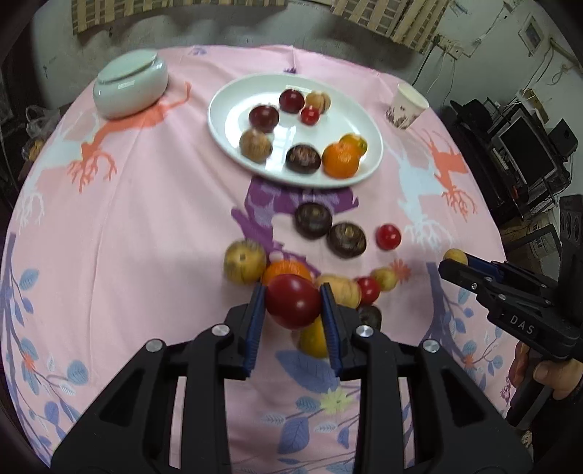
1. Give me the depth of the orange at (341,157). A rough figure will do. Say it as you would aloud.
Two hundred fifty millimetres.
2. how wide the yellow fruit at (246,259) is? A rough figure will do. Say it as you would aloud.
Thirty-eight millimetres.
3. The white plate at (231,104) and the orange at (341,157): distance? A rough figure will do. Say it as you would aloud.
One hundred eighty-three millimetres.
4. Tell me the distance from the viewpoint to the white plate. A rough figure will do. Say it as you would aloud.
Two hundred eighty-seven millimetres.
5. Estimate the distance from the camera to the yellow fruit at (246,259). A rough figure will do. Say it as you would aloud.
One hundred ninety millimetres.
